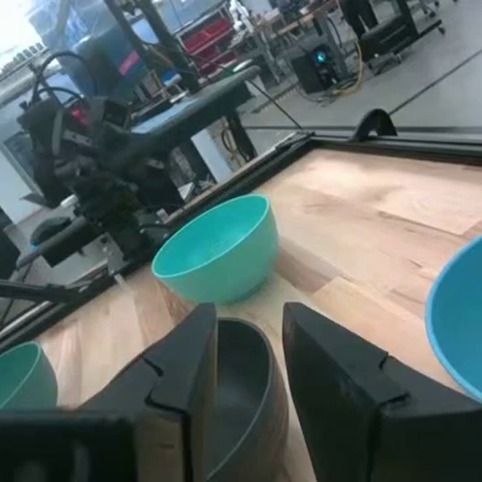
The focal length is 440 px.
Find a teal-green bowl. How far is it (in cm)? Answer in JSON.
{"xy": [213, 263], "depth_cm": 41.3}
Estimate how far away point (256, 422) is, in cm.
22.7
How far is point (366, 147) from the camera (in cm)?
62.7
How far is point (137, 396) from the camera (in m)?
0.062
